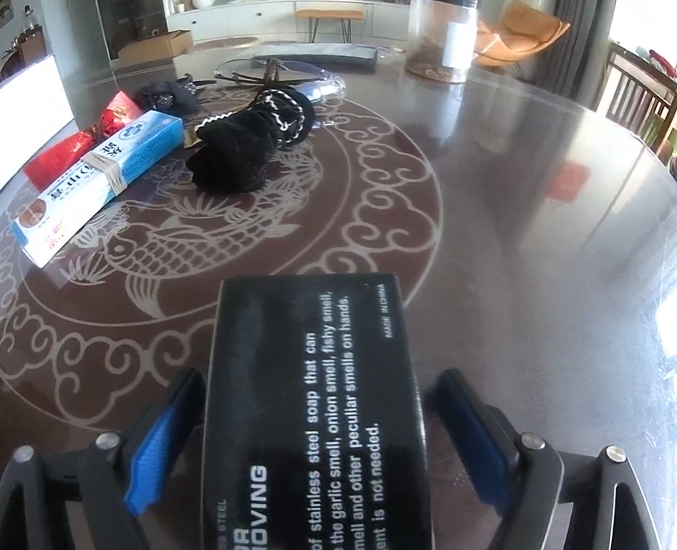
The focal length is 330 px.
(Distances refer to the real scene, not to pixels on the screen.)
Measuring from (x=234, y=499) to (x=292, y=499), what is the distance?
0.015 meters

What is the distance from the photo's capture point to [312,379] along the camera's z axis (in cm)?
8.9

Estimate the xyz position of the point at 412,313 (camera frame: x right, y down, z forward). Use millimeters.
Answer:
(32, 16, 141)

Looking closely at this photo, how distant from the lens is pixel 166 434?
0.078m

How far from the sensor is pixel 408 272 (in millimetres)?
154

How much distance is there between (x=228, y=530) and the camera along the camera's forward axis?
0.196ft

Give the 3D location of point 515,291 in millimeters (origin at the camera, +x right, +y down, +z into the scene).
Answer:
(90, 8, 151)

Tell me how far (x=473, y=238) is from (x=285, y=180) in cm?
11.4

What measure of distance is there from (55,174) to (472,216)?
313 millimetres

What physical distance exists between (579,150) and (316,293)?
34.7 cm

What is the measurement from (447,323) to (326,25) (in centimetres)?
279.5

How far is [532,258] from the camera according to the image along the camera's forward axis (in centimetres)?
16.5

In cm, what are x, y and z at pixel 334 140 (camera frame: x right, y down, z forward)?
(-0.2, -9.6, 22.3)

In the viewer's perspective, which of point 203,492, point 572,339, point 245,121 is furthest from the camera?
point 245,121

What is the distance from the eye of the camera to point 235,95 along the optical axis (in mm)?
280

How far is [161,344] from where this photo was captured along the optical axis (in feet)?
0.406

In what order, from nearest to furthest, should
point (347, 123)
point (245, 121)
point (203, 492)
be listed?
point (203, 492) < point (245, 121) < point (347, 123)

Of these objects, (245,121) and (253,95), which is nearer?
(245,121)

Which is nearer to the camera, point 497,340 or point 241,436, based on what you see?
point 241,436

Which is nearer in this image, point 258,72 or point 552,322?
point 552,322

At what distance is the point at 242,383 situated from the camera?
0.087 m

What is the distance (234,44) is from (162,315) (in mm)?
2761

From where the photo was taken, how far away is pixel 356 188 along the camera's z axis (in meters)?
0.190
